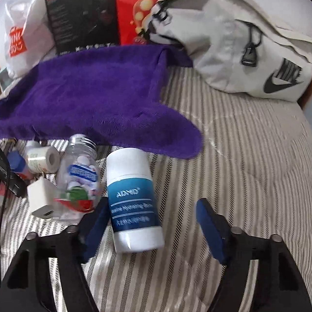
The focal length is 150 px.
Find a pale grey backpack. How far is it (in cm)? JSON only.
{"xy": [236, 48], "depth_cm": 13.3}
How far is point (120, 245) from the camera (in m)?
0.086
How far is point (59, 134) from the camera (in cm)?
14.6
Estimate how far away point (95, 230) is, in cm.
7.8
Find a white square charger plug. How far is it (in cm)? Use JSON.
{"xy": [39, 198], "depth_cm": 10.0}
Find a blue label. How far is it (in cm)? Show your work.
Location: (133, 200)
Edge pixels: (109, 207), (153, 200)
Span in pixels = sqrt((153 - 109)^2 + (207 - 200)^2) = 45 px
Physical span: about 3.1 cm
Depth = focal length * physical span / span in pixels = 150 * 3.1 / 45 = 10.3 cm
